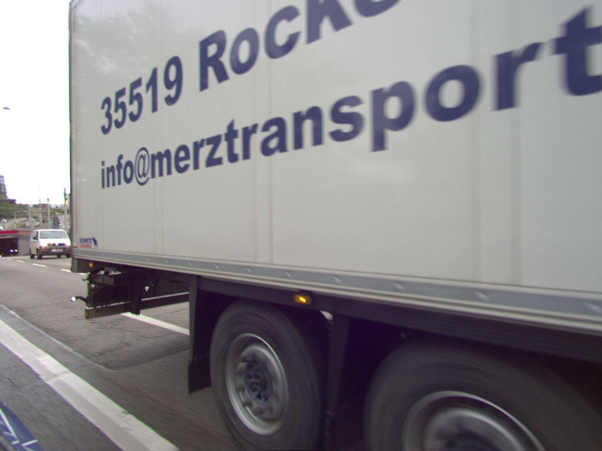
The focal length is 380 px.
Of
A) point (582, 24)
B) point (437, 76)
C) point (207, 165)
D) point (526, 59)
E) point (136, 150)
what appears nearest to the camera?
point (582, 24)

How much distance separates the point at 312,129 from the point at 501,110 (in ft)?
2.43

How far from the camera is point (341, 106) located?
180 centimetres

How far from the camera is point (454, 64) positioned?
4.72ft

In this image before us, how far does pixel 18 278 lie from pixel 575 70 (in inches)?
568

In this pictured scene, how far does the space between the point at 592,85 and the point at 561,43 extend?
16 cm

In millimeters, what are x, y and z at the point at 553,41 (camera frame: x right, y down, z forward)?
(806, -575, 1207)

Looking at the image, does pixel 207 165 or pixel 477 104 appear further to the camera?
pixel 207 165

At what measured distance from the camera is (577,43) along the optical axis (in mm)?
1150

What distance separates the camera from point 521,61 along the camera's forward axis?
1.28 m

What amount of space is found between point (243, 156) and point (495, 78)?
145cm

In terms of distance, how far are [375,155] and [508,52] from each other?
548 millimetres

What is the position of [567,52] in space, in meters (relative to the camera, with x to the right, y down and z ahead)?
(0.81, -0.51, 1.14)

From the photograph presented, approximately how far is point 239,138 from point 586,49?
1601 mm

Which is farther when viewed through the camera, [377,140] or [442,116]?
[377,140]

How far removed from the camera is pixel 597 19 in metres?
1.13

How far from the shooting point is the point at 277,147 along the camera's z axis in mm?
2127

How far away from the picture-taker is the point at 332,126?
1.85m

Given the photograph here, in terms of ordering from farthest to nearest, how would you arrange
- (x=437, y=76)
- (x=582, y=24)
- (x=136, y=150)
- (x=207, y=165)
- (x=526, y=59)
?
(x=136, y=150), (x=207, y=165), (x=437, y=76), (x=526, y=59), (x=582, y=24)

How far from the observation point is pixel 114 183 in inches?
137

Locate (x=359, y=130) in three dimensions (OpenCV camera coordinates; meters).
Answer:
(0.26, -0.41, 1.68)

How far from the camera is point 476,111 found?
129cm
